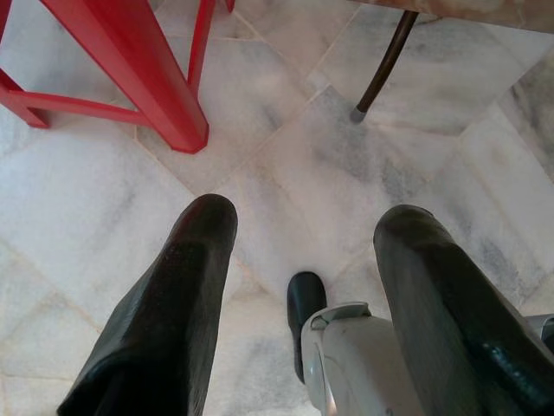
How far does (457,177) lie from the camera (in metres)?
0.686

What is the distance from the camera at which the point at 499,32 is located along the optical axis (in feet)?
2.392

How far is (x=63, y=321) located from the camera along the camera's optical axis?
628 millimetres

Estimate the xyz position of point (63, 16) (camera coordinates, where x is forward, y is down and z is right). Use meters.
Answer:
(0.311, -0.170, -0.191)

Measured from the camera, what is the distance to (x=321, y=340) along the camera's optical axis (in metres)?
0.317

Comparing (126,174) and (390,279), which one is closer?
(390,279)

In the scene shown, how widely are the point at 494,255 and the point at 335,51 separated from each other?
1.664ft

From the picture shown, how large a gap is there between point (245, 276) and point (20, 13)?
2.180 feet

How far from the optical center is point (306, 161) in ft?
2.208

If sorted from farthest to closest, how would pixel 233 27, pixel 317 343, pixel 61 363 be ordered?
1. pixel 233 27
2. pixel 61 363
3. pixel 317 343

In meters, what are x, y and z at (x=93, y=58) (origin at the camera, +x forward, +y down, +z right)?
(0.378, -0.162, -0.200)

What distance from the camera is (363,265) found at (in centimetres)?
65.7

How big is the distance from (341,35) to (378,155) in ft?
0.835

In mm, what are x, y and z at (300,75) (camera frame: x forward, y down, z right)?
(691, -260, 45)

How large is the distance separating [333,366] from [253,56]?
608mm

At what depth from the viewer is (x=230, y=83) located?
2.236 feet

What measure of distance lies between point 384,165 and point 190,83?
0.386m

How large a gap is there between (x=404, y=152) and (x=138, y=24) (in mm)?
513

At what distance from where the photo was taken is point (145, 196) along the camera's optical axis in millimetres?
651

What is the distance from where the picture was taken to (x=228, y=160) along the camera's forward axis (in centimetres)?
66.5

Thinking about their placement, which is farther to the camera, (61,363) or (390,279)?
(61,363)

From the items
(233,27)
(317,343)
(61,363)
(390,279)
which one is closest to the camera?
(390,279)

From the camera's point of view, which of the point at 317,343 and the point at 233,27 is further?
the point at 233,27
